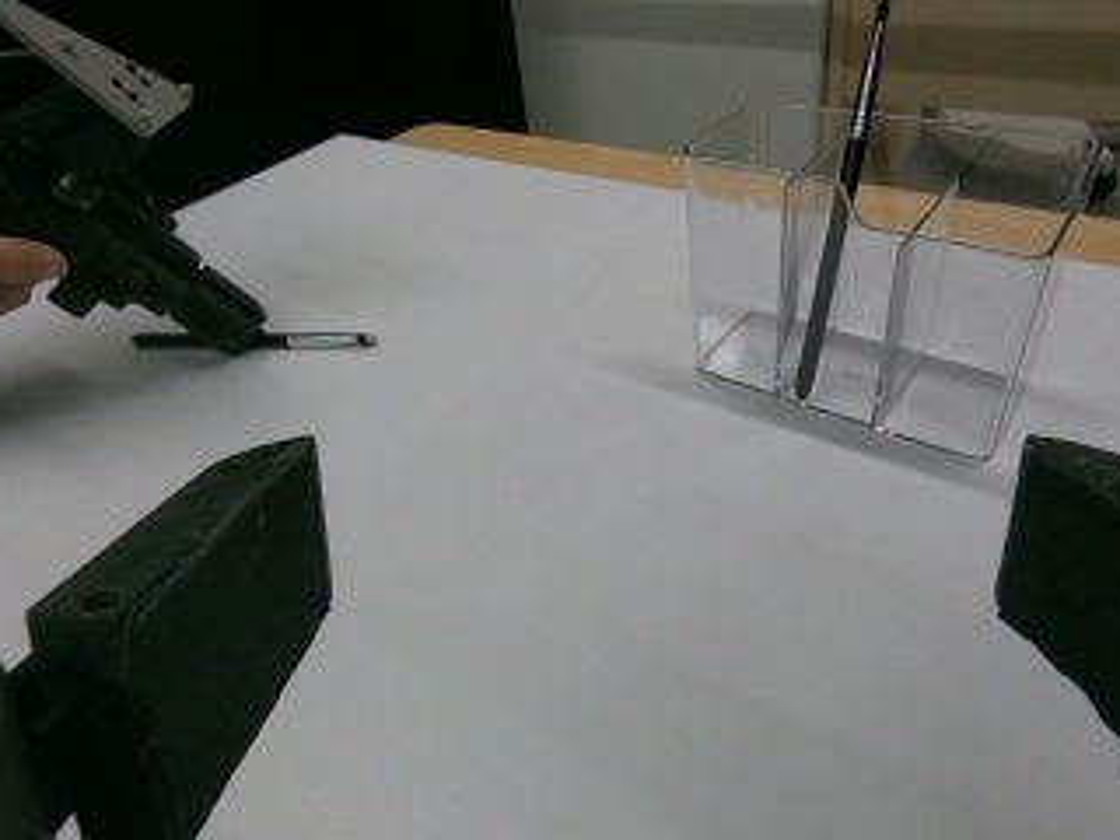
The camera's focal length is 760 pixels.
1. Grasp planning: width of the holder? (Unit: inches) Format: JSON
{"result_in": 5.0}
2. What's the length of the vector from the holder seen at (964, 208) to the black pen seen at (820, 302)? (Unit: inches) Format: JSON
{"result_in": 2.7}
